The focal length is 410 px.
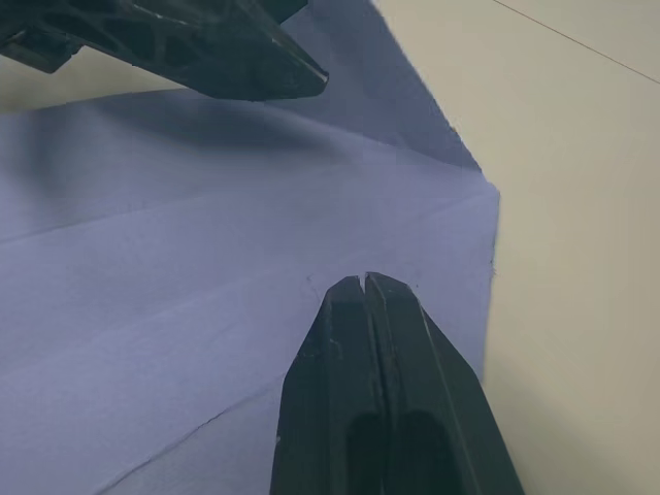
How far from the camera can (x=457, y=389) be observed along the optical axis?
0.203ft

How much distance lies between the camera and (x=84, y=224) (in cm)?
10.8

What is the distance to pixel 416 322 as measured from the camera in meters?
0.070

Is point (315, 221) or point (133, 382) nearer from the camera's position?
point (133, 382)

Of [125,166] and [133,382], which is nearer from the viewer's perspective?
[133,382]

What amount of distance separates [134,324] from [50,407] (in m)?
0.022

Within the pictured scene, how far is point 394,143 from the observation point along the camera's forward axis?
0.148 metres

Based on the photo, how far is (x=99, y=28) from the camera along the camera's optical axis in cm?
9.1

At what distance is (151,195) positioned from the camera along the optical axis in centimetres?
11.7

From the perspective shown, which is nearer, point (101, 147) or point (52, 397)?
point (52, 397)

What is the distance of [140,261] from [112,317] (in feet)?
0.052

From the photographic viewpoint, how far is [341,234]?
0.122 metres

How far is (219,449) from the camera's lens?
79 mm

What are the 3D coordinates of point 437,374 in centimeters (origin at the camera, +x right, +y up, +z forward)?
(1.6, -2.0, 6.1)

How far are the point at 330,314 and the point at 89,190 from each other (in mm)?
87

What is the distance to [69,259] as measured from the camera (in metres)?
0.101

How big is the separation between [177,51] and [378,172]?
73mm

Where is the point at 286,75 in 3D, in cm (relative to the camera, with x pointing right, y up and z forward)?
(-1.1, 4.3, 10.3)

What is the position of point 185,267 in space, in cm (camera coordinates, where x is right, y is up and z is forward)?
(-3.7, -0.6, 10.4)

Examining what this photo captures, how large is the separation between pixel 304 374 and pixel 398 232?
2.67 inches

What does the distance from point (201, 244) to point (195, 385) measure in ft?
0.126
